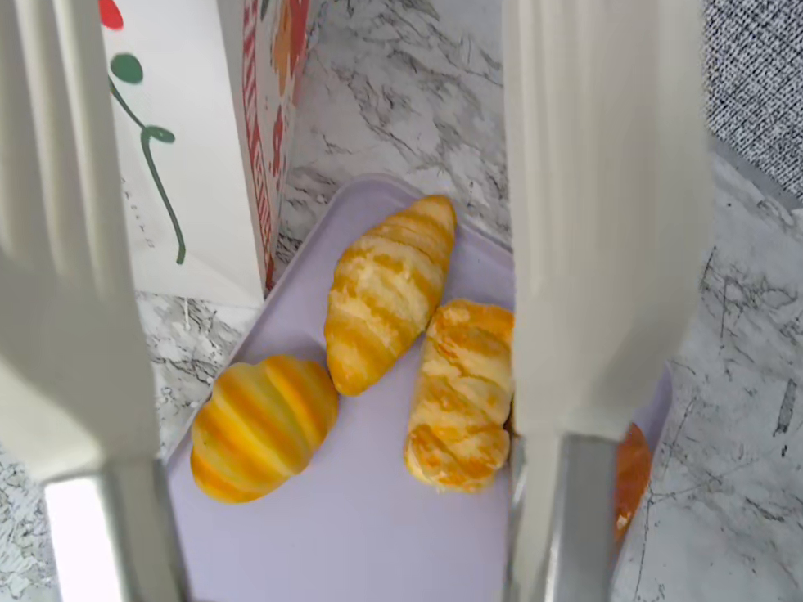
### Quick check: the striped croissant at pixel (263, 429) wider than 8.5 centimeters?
No

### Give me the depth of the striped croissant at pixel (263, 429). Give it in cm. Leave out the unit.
29.1

